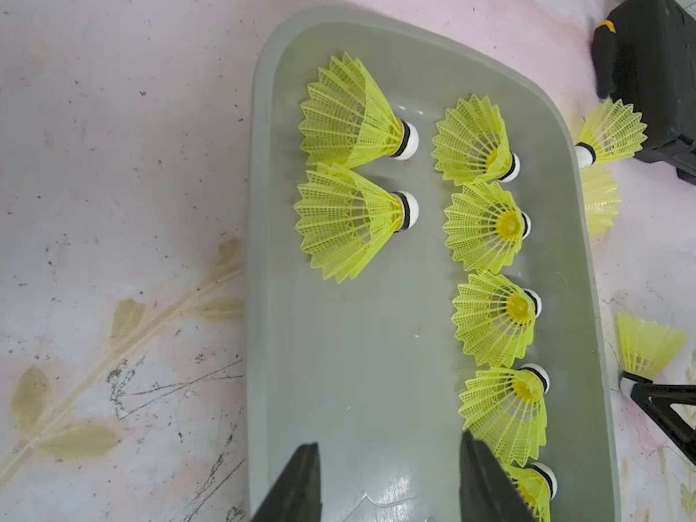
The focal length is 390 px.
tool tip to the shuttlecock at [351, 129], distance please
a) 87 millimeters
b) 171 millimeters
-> b
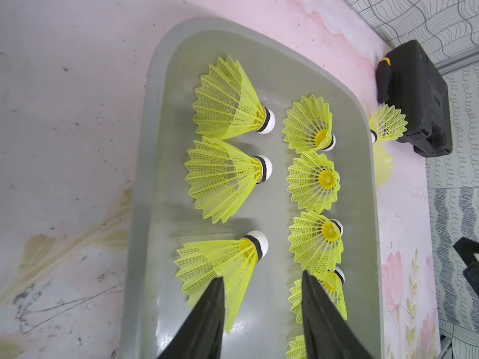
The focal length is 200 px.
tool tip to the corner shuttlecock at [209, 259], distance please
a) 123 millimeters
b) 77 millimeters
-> b
